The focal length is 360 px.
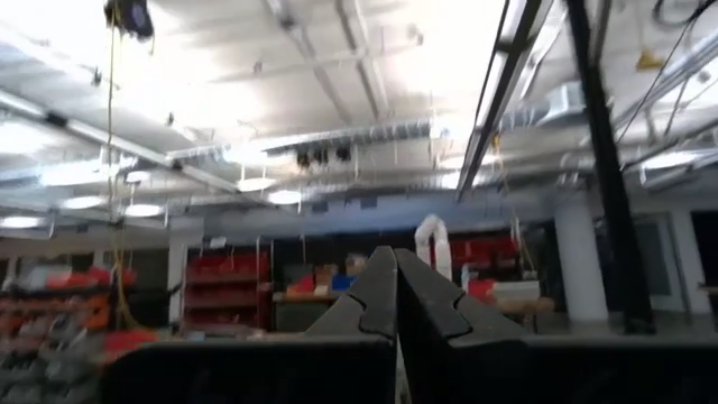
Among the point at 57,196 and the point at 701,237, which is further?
the point at 57,196

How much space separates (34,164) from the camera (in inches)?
171.75

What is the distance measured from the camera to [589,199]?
16.029 ft

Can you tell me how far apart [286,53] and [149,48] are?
3.697ft

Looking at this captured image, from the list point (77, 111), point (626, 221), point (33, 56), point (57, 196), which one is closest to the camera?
point (626, 221)

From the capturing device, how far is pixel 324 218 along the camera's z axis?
17.525 feet

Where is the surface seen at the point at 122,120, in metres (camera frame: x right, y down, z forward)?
(-2.580, -0.920, 3.892)

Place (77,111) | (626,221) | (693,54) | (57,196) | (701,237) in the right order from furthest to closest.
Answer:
(57,196) → (701,237) → (77,111) → (693,54) → (626,221)

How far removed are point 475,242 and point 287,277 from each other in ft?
8.58

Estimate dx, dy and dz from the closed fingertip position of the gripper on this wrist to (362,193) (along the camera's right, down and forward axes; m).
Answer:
(0.011, -0.197, 5.248)

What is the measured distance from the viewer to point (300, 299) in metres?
4.83

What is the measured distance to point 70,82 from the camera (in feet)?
10.72

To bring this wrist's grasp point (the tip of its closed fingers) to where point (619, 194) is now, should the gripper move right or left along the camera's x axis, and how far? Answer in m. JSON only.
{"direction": "right", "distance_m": 0.512}

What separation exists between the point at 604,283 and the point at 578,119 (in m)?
2.24

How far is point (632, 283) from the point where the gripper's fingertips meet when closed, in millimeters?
812

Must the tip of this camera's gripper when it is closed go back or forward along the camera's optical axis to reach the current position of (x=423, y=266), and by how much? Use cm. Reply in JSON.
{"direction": "back", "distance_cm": 1.9}

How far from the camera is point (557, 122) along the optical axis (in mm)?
3868

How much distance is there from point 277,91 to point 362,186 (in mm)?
2022

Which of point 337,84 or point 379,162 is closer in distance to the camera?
point 337,84

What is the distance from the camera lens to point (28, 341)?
8.796 feet

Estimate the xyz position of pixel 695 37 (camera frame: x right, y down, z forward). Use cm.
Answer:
(226.8, -114.3, 245.1)

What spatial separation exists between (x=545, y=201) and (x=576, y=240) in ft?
2.12

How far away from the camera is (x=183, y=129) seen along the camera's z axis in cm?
416.1

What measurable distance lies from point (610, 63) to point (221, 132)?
3.91 metres

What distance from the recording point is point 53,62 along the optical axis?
9.823 feet

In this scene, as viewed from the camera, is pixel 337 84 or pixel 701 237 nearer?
pixel 337 84

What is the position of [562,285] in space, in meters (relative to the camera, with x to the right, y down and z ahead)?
(2.651, 1.053, 4.755)
